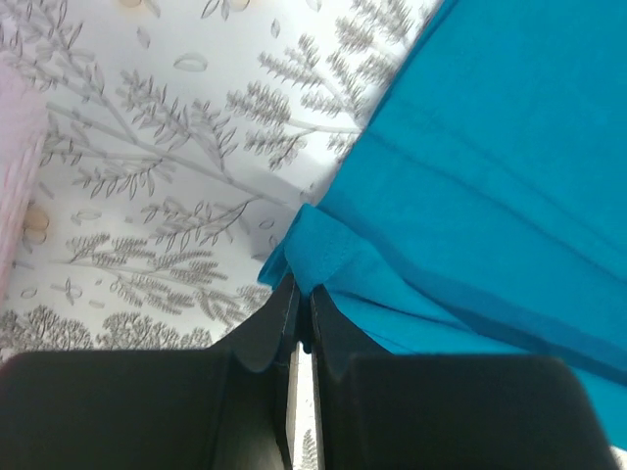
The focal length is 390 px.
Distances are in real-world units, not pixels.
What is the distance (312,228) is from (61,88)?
10.9 centimetres

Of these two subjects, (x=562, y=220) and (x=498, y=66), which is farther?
(x=562, y=220)

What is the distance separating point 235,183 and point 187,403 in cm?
13.4

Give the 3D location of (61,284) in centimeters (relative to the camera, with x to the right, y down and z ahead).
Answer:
(-11.1, 2.1, 17.2)

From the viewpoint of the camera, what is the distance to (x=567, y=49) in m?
0.152

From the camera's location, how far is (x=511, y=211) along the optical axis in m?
0.176

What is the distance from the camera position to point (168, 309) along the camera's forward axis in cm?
18.3

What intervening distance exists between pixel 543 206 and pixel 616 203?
37 mm

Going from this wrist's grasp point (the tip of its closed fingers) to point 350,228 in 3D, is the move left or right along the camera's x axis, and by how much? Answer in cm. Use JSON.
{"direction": "right", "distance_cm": 2.1}

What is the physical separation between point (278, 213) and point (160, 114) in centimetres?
6.2

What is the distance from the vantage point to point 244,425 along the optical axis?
54mm

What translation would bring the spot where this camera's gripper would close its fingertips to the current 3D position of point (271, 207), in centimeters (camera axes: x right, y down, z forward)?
(-1.3, -3.2, 1.8)

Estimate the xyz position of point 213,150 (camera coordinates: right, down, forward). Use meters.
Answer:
(-0.038, -0.036, 0.156)

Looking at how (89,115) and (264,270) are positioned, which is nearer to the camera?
(89,115)

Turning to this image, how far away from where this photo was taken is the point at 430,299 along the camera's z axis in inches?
7.55

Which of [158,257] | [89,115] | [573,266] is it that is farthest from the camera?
[573,266]

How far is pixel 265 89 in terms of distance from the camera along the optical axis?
14.9 cm

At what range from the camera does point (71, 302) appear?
17.6 cm

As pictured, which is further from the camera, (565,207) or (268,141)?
(565,207)

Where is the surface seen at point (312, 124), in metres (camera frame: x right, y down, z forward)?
(0.002, -0.046, 0.155)

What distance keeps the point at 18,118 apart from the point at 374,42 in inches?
5.27

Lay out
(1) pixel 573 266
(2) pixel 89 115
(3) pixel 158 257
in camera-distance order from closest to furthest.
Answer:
(2) pixel 89 115 < (3) pixel 158 257 < (1) pixel 573 266

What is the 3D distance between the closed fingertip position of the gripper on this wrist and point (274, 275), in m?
0.030

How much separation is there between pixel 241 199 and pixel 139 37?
70mm

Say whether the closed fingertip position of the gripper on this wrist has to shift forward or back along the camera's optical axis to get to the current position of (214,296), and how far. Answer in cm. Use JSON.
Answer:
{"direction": "forward", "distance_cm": 3.3}

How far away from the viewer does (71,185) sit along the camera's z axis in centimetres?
15.6

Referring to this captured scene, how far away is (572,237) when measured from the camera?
18.4cm
